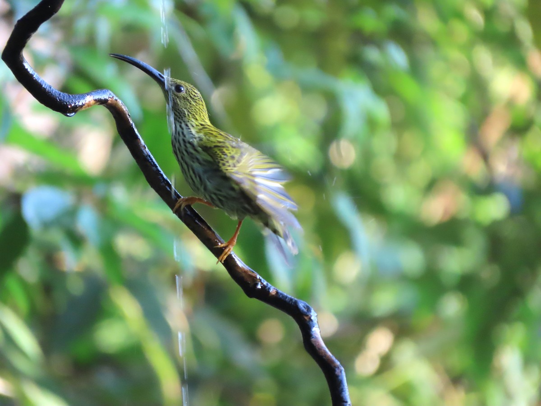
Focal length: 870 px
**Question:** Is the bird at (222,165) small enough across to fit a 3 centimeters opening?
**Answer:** No.

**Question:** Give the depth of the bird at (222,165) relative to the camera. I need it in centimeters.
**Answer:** Approximately 54.7 centimeters.

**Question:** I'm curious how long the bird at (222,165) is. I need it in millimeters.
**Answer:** 170 millimeters or so.

